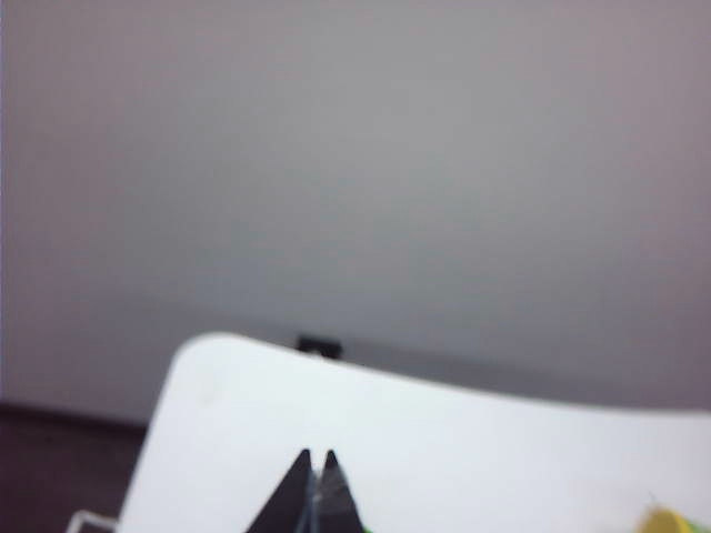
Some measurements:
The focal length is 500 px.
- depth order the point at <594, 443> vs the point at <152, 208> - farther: The point at <152, 208>.
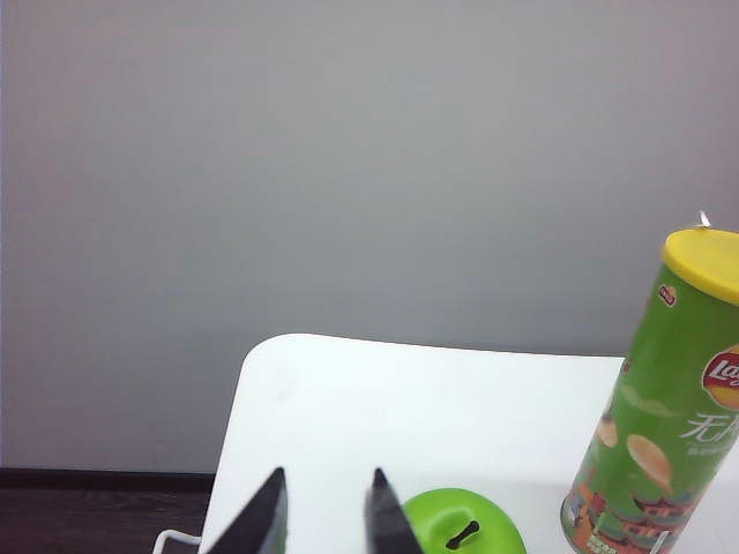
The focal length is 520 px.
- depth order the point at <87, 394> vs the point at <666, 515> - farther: The point at <87, 394>.
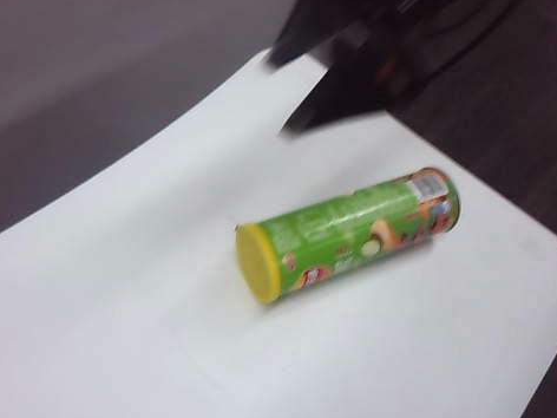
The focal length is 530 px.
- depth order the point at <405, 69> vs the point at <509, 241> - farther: The point at <509, 241>.
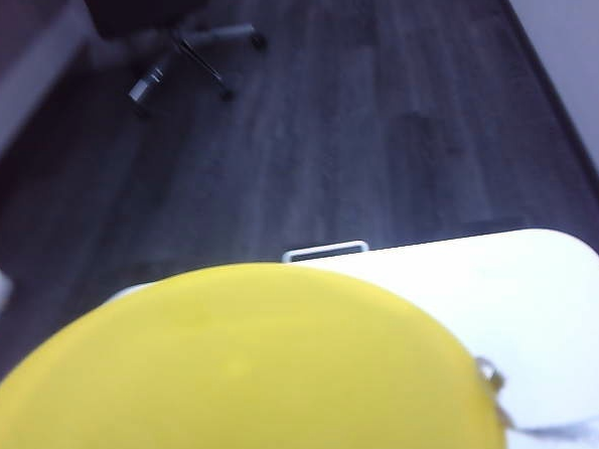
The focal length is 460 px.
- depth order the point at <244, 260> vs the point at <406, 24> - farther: The point at <406, 24>.
